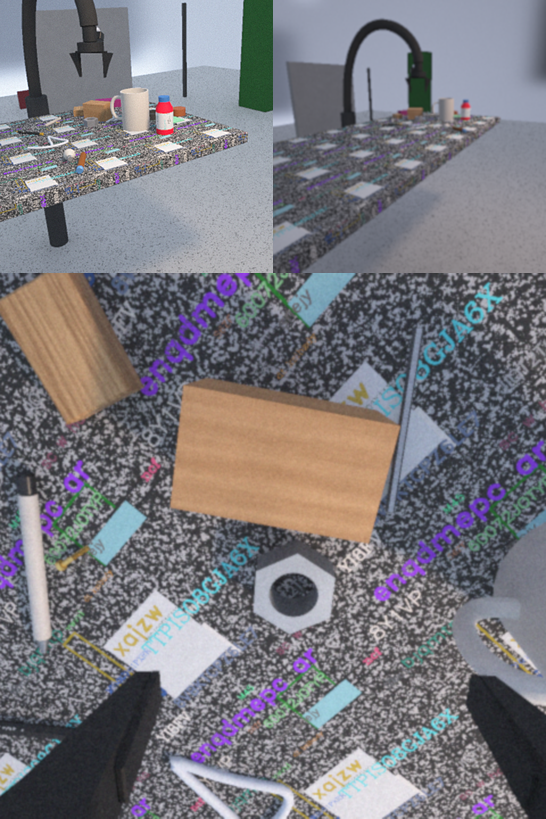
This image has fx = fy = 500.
<question>Which sits closer to the camera, the nut located at (298,608) or the pencil located at (18,728), in this frame?</question>
<answer>The nut.</answer>
<question>Which sits closer to the camera, the block located at (281,459) or the pen located at (34,558), in this frame?</question>
<answer>The block.</answer>
<question>Which sits closer to the camera, the bolt located at (70,558) or point (424,304), in this frame?</question>
<answer>Point (424,304).</answer>
<question>Which sits closer to the camera, point (146,368) or point (214,778), in this frame?</question>
<answer>Point (146,368).</answer>
<question>Which sits closer to the camera, point (307,599) or point (381,466), in this frame?</question>
<answer>Point (381,466).</answer>
<question>Which sits closer to the camera, point (519,526) or point (483,783), in this frame?</question>
<answer>Point (519,526).</answer>
<question>The block located at (281,459) is how far from the nut located at (298,608)? Round it.</question>
<answer>10 cm.</answer>
<question>How far are the bolt located at (70,558) and point (424,304) from each other? Round it.</question>
<answer>21 cm.</answer>
